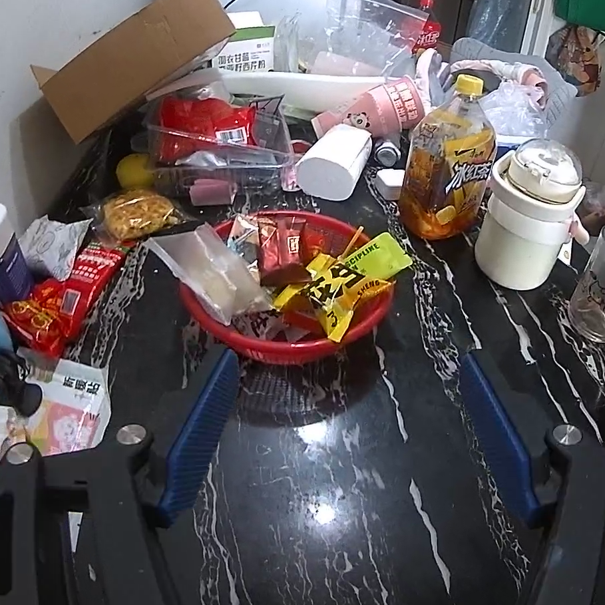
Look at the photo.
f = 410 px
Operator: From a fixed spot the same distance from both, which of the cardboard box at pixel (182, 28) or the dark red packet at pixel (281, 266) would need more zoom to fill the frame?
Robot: the dark red packet
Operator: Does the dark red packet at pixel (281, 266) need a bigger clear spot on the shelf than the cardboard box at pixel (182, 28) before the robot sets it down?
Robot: no
